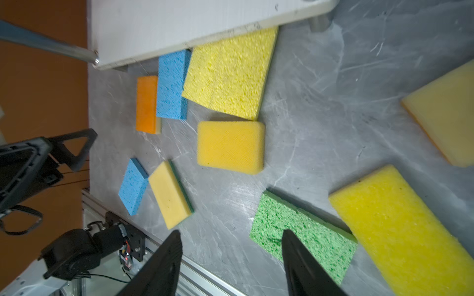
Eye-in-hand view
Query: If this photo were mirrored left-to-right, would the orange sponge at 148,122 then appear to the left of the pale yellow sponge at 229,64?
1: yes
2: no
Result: 2
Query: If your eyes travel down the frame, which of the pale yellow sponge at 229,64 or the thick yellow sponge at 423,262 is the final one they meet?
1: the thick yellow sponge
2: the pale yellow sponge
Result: 1
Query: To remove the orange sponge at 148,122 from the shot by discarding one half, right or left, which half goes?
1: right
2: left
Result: 2
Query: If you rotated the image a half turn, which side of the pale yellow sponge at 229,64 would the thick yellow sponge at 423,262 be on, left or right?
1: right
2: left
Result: 2
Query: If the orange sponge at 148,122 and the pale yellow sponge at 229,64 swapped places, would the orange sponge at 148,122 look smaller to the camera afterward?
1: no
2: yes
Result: 1
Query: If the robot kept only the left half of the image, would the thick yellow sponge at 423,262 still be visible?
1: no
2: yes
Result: 1
